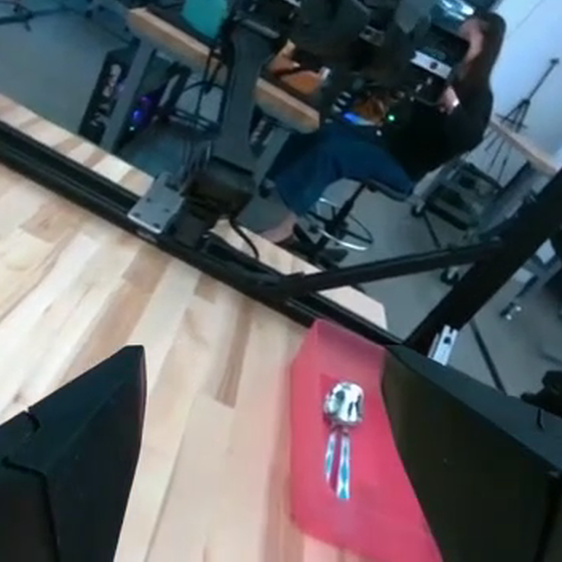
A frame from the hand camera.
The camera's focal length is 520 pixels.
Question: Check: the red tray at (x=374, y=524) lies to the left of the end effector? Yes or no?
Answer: No

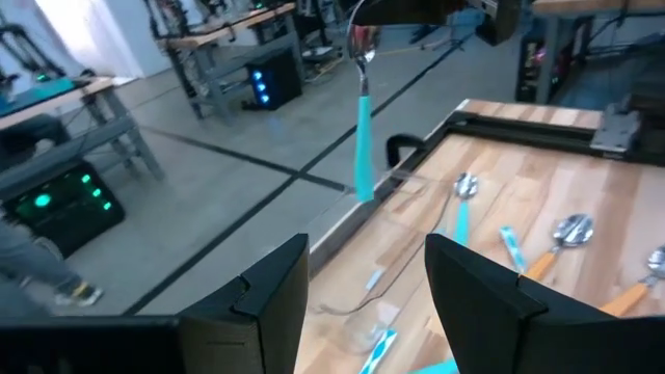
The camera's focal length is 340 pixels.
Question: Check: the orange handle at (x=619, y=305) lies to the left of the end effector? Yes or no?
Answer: No

